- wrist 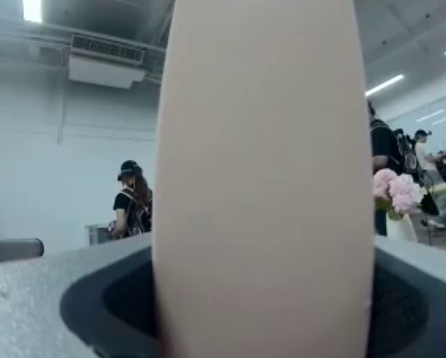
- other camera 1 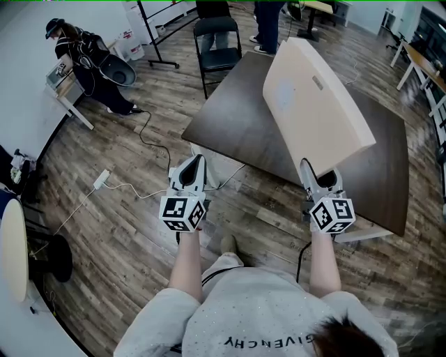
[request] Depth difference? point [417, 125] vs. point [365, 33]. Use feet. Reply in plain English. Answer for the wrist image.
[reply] Close to 3 ft.
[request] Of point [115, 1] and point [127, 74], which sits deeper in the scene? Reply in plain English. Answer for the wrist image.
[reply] Point [127, 74] is further away.
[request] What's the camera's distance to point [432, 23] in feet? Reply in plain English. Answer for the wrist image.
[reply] Close to 9 ft.
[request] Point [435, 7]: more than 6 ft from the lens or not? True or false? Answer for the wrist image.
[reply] true
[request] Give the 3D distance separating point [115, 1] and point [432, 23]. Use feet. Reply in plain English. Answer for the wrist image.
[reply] approx 18 ft
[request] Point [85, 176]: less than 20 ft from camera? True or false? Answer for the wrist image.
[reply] true
